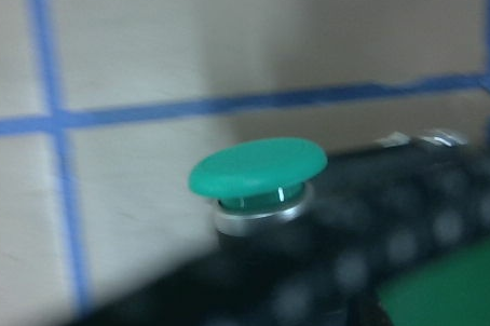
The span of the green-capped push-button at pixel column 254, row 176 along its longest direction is 5cm.
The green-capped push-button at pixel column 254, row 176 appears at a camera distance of 17cm.
